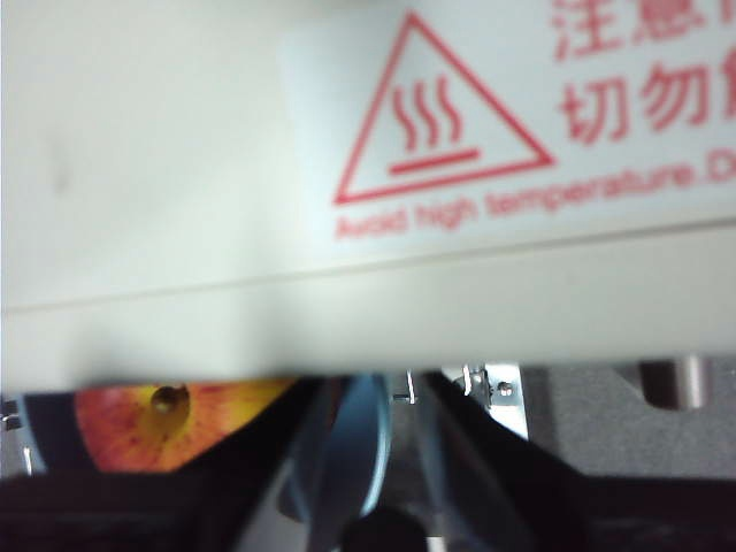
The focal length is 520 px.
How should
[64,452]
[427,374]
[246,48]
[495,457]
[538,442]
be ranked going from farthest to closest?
[538,442]
[64,452]
[427,374]
[495,457]
[246,48]

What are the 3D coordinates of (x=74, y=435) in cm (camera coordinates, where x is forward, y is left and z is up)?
(16.6, 9.7, -5.1)

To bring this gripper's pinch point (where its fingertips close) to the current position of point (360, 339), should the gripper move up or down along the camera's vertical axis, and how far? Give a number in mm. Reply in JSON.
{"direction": "up", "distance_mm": 19}

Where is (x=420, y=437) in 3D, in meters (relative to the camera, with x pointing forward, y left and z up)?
(0.123, -0.010, -0.039)

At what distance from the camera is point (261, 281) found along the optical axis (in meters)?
0.06

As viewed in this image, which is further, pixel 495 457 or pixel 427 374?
pixel 427 374

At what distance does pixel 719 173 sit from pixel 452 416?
0.219ft

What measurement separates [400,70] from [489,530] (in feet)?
0.22

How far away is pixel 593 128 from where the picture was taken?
0.150 ft

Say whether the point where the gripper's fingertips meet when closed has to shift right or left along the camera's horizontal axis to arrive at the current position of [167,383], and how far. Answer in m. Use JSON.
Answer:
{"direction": "left", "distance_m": 0.026}

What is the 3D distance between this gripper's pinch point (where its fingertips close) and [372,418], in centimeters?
1.1

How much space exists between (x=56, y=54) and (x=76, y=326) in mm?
32

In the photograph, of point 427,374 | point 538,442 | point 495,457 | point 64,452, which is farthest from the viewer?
point 538,442

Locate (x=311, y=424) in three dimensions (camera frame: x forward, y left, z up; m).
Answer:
(0.100, 0.013, -0.029)

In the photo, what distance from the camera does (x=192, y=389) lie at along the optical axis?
0.434ft

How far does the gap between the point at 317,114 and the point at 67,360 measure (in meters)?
0.05

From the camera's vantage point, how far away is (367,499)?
0.14 metres

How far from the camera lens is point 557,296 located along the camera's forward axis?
4.9 centimetres

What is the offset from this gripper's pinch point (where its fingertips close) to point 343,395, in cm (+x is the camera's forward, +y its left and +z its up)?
(0.2, 0.9, -0.6)

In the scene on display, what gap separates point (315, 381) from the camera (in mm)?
114

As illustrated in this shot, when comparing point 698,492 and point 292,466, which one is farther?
point 292,466

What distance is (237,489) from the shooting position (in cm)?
6.4

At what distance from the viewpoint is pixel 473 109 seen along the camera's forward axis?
48 mm

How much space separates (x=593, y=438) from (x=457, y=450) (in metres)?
0.18

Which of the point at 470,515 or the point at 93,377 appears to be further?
the point at 470,515

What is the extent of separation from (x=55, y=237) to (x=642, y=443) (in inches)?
9.92

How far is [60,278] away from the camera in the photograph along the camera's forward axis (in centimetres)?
6.5
